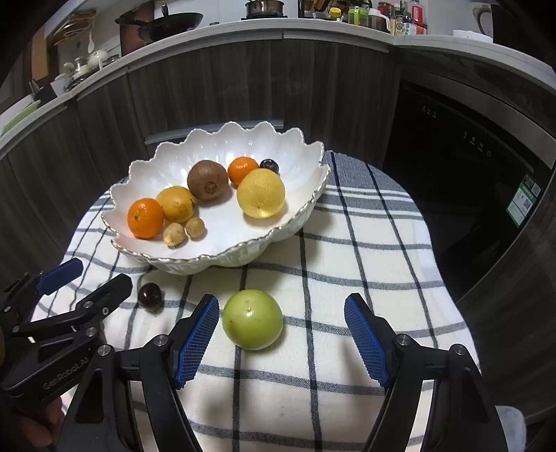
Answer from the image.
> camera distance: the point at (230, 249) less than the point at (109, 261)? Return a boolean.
true
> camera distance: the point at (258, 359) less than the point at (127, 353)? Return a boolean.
false
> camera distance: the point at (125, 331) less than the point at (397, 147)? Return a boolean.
true
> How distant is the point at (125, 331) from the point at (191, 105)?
about 75.7cm
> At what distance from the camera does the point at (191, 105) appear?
about 61.6cm
